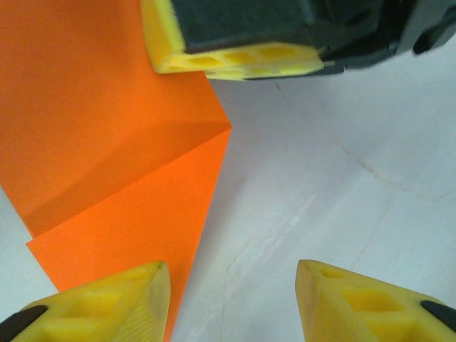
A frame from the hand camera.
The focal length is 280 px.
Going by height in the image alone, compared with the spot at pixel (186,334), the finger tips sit higher.
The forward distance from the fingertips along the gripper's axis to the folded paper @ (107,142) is 3.6 centimeters.
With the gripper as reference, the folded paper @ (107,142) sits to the left.
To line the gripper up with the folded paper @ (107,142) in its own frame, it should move 5.0 centimeters left and 3.4 centimeters up.
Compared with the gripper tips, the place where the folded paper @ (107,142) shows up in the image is higher.
